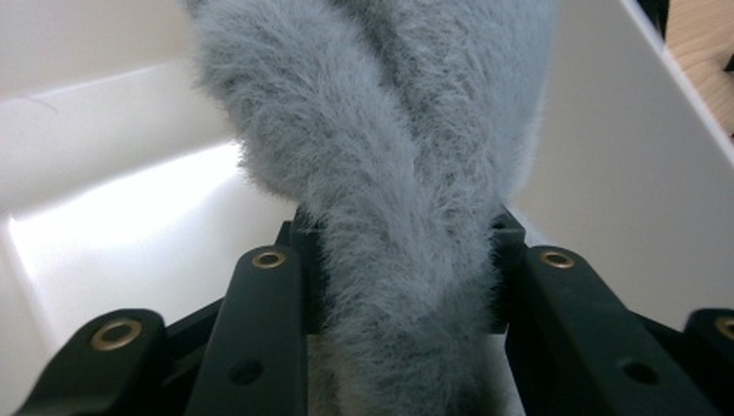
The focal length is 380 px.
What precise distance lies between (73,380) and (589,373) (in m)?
0.070

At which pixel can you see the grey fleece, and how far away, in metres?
(407, 260), 0.078 metres

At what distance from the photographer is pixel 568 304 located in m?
0.064

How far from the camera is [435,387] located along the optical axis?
7.7 cm

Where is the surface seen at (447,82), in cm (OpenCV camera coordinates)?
(1.7, -2.6, 7.9)

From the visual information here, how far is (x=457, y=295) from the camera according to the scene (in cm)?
7.9

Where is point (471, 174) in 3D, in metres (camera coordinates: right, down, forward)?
(0.023, -0.007, 0.081)

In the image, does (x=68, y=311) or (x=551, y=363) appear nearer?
(x=551, y=363)

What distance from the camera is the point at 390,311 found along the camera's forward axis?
77 mm

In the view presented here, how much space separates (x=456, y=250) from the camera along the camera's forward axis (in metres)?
0.080

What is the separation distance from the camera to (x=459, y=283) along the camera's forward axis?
3.13 inches

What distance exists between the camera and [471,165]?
3.19 inches

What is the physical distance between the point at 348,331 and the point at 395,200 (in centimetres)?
2.9

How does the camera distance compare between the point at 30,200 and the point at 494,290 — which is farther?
the point at 30,200

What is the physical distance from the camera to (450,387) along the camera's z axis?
0.078 meters

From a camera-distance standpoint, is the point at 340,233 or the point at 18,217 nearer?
the point at 340,233
